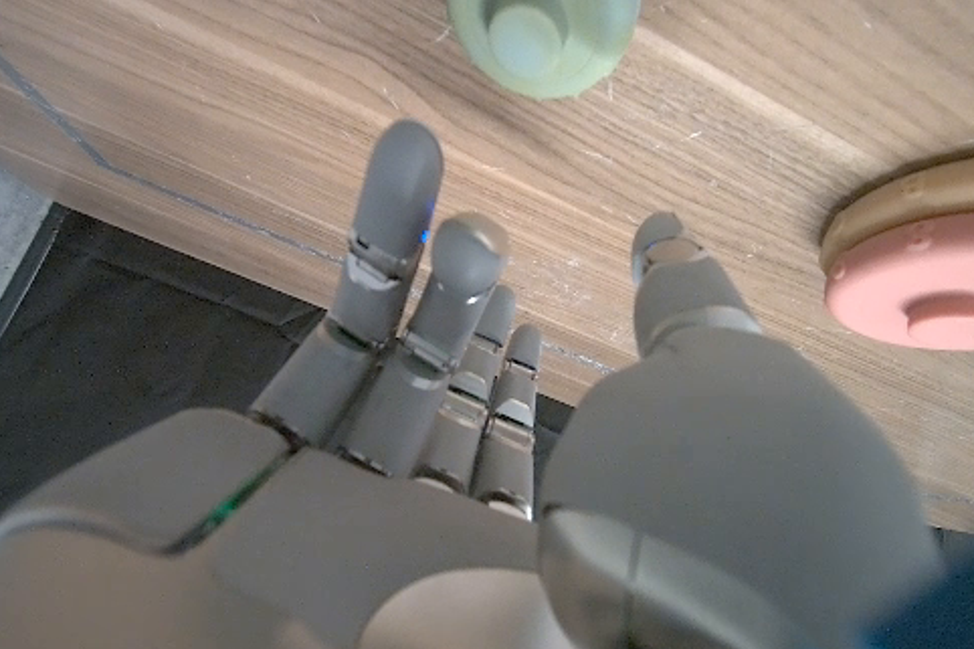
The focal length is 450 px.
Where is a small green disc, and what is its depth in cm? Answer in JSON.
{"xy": [542, 35], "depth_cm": 14.1}
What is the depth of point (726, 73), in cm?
16.0
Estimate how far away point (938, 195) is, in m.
0.160
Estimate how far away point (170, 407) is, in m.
0.656
